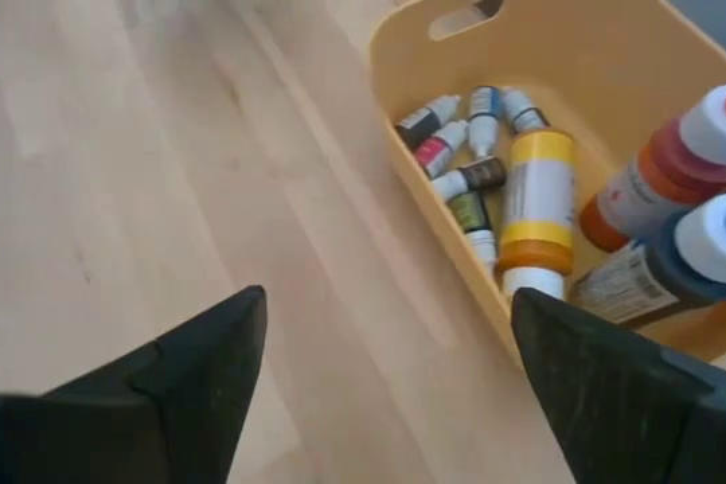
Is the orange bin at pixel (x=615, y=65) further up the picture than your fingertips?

yes

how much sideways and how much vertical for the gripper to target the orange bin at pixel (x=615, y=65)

13.2 centimeters right, 6.2 centimeters up

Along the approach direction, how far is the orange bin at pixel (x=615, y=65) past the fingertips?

15.4 centimeters

